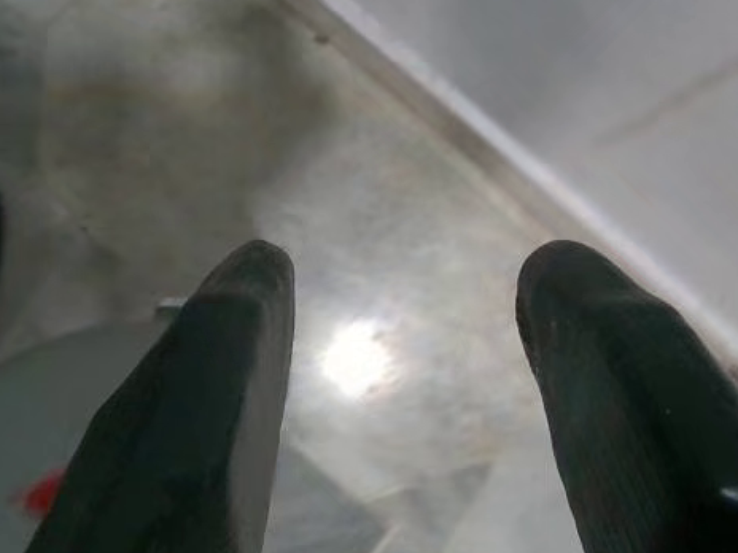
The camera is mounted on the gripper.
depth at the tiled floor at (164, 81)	0.60 meters.
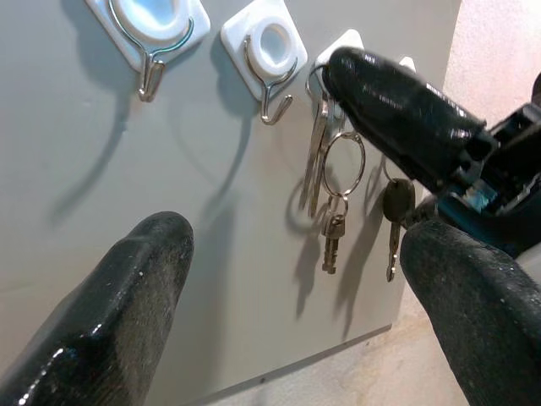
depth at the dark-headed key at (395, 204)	0.25 meters.
